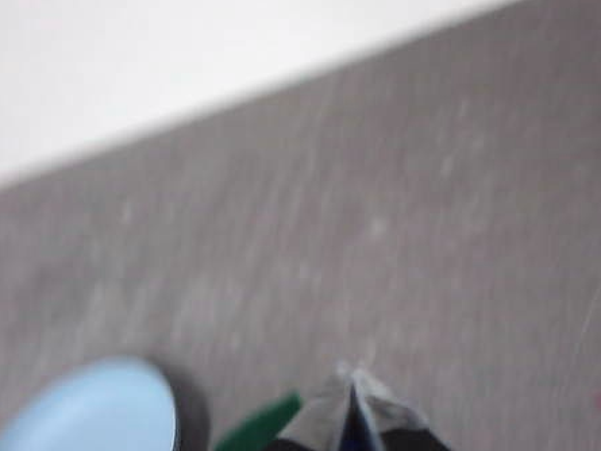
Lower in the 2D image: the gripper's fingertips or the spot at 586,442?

The spot at 586,442

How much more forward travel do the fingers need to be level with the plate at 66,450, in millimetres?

About 291 mm

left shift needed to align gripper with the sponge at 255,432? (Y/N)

Y

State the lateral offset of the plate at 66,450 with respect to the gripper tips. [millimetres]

Left: 230 mm

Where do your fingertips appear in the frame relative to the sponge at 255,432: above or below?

Above

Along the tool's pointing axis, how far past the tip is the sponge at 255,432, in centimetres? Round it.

About 21 cm

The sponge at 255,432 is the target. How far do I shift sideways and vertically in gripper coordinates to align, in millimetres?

Left: 62 mm / down: 168 mm

